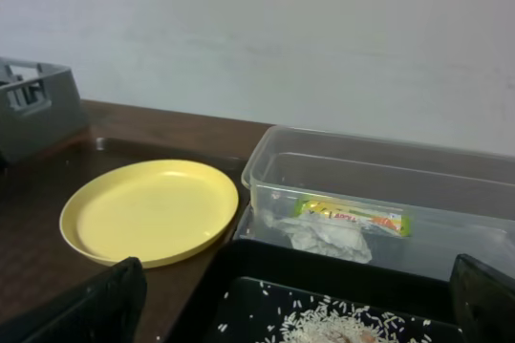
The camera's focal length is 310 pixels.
The gripper needs to line up with the yellow plate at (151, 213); what side-to-side move does that take (millimetres)? No need to be exact. Don't use digits. left: one hundred sixty-five millimetres
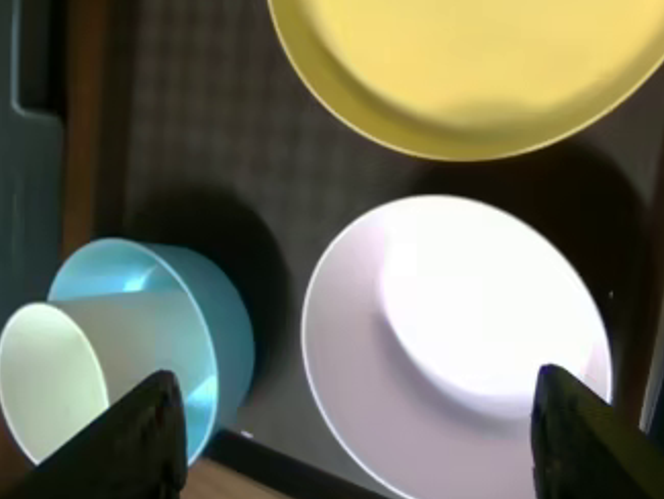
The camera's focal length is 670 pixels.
The gripper needs to line up with the light blue bowl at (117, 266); what side-to-side move does that take (millimetres)? No need to be exact. Don't use digits. left: one hundred seventeen millimetres
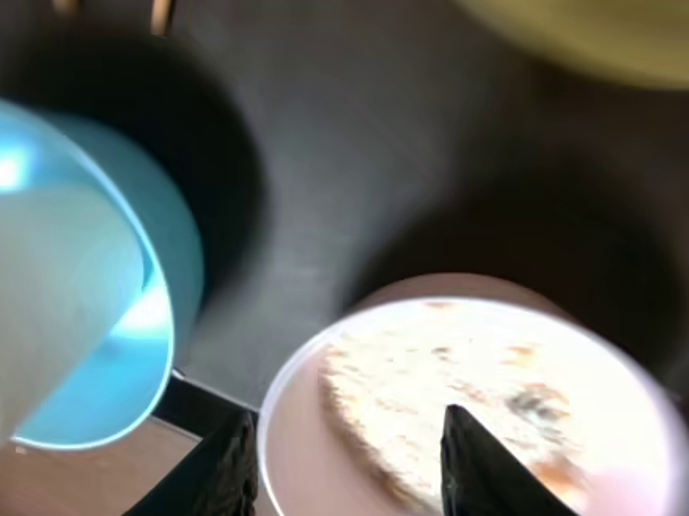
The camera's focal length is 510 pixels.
The gripper needs to line up with the yellow plate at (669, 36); what side-to-side move does that take (millimetres)? No need to be exact. Don't use digits. right: eighty-seven millimetres
